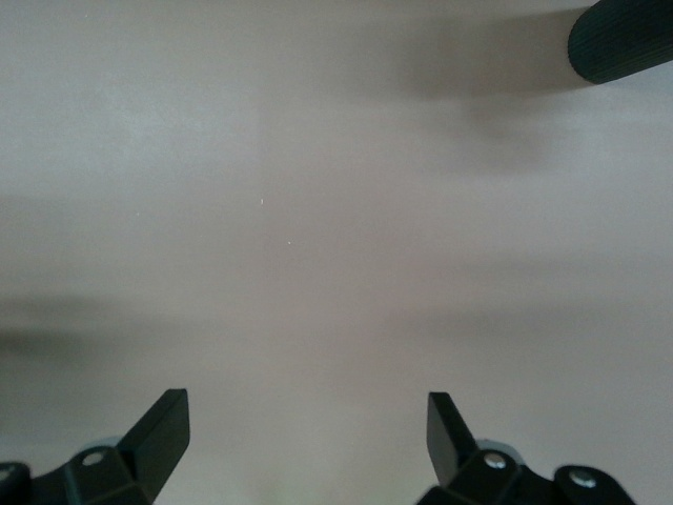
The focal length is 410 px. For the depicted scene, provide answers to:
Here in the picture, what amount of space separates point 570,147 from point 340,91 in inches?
12.49

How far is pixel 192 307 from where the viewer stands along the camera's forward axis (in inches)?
23.10

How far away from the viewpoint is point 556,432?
0.624 metres

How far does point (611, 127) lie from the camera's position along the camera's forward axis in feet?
1.761

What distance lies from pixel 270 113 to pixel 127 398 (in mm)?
474

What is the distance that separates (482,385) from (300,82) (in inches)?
19.84

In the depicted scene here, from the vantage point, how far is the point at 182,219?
0.562 metres

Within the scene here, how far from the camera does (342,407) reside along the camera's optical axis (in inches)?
24.28

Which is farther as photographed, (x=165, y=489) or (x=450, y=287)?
(x=165, y=489)

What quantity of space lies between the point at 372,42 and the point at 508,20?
0.571ft

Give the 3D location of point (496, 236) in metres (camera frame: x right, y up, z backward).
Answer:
(0.220, 0.025, -0.565)

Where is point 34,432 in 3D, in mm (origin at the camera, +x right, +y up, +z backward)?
(-474, -278, -627)

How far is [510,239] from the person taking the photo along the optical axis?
566 mm

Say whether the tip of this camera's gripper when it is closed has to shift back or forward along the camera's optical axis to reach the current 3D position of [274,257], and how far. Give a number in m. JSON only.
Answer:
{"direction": "forward", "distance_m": 0.408}

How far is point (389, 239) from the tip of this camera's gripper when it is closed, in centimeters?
41.9

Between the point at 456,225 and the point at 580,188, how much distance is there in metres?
0.176

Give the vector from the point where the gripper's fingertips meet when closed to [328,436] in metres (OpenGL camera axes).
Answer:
(-0.006, -0.221, -0.463)

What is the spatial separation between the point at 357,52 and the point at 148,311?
461 mm

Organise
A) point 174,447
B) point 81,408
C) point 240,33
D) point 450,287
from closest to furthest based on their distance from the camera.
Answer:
point 174,447 < point 240,33 < point 450,287 < point 81,408

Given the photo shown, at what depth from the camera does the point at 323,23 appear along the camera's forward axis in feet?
1.684

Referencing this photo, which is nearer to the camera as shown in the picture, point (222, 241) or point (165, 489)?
point (222, 241)

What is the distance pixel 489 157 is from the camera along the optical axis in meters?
0.545

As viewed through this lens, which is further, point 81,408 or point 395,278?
point 81,408

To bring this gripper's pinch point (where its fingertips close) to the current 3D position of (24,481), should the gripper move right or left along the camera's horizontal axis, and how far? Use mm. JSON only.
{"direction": "left", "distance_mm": 67}

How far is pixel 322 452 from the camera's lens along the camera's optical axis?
0.632 metres

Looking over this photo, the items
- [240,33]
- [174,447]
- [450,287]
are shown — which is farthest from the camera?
[450,287]

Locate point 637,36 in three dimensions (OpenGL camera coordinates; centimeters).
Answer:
(28.9, 21.1, -39.1)
